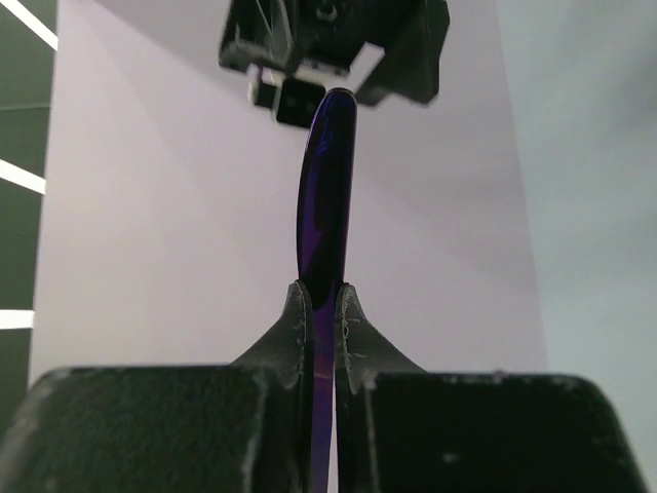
Looking at this photo, would you say the spot at pixel x=187, y=266 is nearer to the camera than the spot at pixel x=554, y=20? (yes/no)
No

Tell me whether the spot at pixel x=582, y=218 is closer to the camera than the spot at pixel x=550, y=364. (yes/no)
Yes

Under 200 mm from the camera, the spot at pixel x=368, y=100? (yes/no)
No

How far into the scene is the spot at pixel x=183, y=241, counting from the camera (mm)?
Around 743 mm

Along the viewing direction, how far away is the spot at pixel x=537, y=259 (mm)?
Around 705 mm

Estimate, in the real 3D scene, the distance from the spot at pixel x=368, y=100 to the spot at pixel x=183, y=241. I need it in mm.
Around 529 mm

